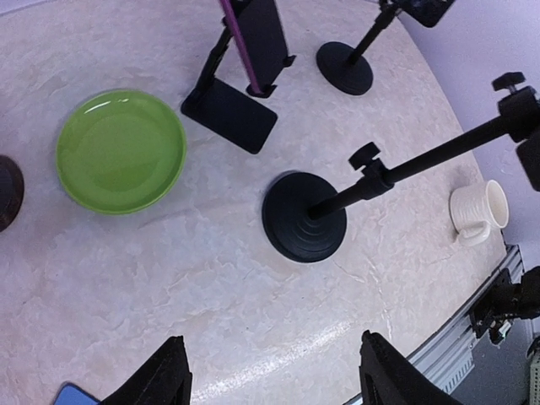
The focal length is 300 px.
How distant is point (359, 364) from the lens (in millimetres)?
343

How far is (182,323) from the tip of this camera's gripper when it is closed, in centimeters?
22.6

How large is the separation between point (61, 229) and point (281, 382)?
29.9 centimetres

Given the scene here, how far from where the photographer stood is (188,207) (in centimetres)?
32.1

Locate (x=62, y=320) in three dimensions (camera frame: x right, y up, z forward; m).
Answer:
(-0.215, -0.120, 0.238)

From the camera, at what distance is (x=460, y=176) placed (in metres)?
0.53

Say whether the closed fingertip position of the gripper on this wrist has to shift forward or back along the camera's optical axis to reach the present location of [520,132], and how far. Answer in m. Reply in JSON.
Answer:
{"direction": "forward", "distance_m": 0.024}

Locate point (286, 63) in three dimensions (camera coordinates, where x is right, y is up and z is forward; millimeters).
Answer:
(16, 143, 283)

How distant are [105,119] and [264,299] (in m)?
0.28

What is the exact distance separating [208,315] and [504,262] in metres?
0.65

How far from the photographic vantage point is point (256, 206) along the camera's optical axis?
0.35 metres

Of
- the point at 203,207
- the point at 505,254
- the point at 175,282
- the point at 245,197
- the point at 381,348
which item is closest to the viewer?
the point at 381,348

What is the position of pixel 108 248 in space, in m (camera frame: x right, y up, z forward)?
(-0.170, -0.047, 0.278)

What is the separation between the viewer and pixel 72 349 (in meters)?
0.23

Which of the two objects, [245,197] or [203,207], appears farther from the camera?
[245,197]

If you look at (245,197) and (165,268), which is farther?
(245,197)

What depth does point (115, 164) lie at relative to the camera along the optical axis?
297 millimetres

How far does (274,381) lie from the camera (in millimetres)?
300

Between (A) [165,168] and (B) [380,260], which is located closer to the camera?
(A) [165,168]

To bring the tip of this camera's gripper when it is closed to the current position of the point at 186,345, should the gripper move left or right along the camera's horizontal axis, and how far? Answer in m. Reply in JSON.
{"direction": "left", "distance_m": 0.090}

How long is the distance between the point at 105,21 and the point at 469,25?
788mm

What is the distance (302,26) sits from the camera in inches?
18.79

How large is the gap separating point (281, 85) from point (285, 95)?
0.02m

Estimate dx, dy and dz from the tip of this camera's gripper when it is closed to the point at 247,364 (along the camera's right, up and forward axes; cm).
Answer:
(-2.7, -12.8, 20.2)

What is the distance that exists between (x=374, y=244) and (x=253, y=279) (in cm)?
18.3

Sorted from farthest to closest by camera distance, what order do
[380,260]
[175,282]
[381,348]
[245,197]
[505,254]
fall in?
1. [505,254]
2. [380,260]
3. [245,197]
4. [175,282]
5. [381,348]

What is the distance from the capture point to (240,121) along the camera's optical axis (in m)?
0.37
